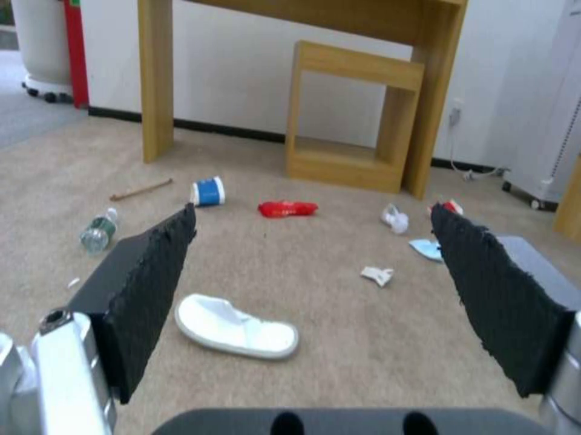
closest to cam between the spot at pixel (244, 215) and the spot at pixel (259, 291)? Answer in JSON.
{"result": "spot at pixel (259, 291)"}

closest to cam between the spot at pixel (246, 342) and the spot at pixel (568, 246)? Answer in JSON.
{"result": "spot at pixel (246, 342)"}

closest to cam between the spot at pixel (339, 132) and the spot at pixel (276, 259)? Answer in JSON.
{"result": "spot at pixel (276, 259)"}

